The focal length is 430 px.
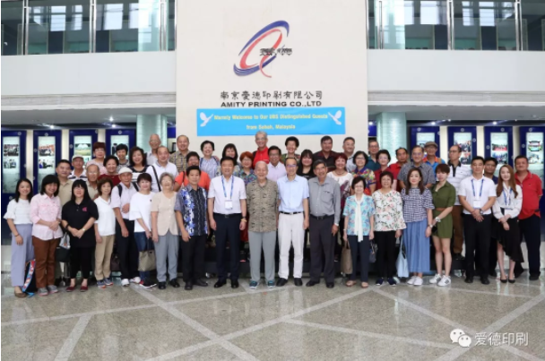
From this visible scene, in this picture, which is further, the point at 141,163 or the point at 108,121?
the point at 108,121

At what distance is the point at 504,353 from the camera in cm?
307

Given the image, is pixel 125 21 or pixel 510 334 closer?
pixel 510 334

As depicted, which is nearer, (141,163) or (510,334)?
(510,334)

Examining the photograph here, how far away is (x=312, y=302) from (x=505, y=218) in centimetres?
257

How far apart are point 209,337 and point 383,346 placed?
1.35 metres

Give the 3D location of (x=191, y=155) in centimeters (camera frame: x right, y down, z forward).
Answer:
(-105, -33, 557)

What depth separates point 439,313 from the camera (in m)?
3.96

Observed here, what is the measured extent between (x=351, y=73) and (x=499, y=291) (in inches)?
186

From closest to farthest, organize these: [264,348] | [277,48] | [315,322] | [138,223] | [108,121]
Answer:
[264,348]
[315,322]
[138,223]
[277,48]
[108,121]

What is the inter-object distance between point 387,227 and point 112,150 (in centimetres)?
830

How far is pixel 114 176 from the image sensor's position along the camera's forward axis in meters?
5.38

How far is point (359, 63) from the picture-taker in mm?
8023

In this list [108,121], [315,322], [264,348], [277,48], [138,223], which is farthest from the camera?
[108,121]

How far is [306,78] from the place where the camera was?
8.02 meters

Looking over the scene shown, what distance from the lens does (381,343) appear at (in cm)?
328

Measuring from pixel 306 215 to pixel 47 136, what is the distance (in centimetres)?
942

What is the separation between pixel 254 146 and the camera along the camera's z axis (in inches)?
318

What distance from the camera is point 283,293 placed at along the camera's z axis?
4.71 meters

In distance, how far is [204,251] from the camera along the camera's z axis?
5.34 meters

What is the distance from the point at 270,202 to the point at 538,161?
9.36 meters

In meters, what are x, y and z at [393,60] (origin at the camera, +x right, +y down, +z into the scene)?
(2.30, -2.29, 8.18)

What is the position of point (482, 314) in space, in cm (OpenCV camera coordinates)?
(193, 123, 393)
